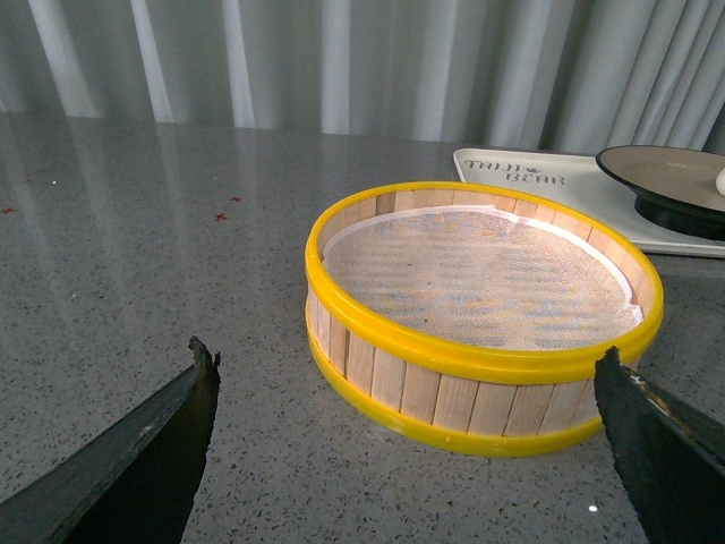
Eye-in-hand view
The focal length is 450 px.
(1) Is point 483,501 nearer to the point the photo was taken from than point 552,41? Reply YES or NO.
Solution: YES.
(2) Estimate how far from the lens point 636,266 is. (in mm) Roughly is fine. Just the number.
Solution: 291
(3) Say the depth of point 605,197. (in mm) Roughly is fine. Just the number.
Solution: 567
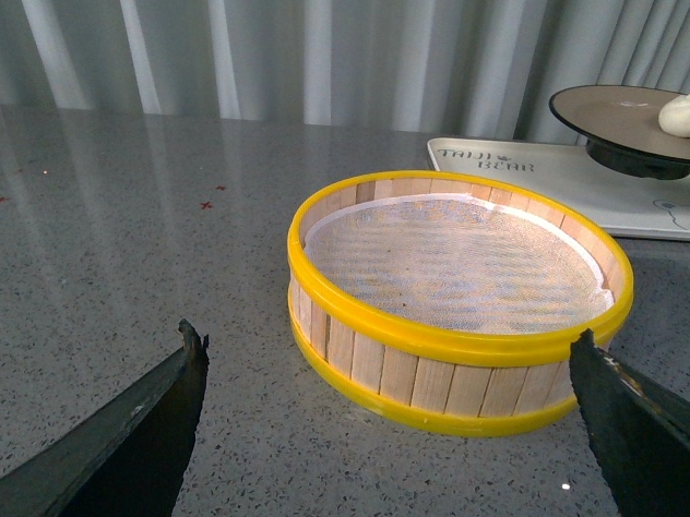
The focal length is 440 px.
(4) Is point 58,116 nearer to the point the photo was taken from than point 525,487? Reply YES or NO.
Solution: NO.
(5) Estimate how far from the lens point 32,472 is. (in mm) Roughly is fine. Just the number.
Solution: 60
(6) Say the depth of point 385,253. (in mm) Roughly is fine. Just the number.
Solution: 334
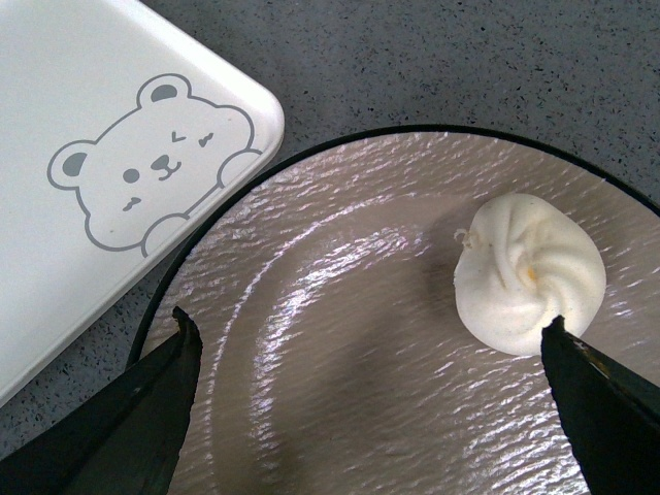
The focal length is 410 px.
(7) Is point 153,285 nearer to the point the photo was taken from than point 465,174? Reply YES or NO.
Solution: NO.
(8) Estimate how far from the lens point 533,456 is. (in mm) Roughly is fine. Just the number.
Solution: 145
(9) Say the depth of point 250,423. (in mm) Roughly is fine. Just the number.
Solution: 153
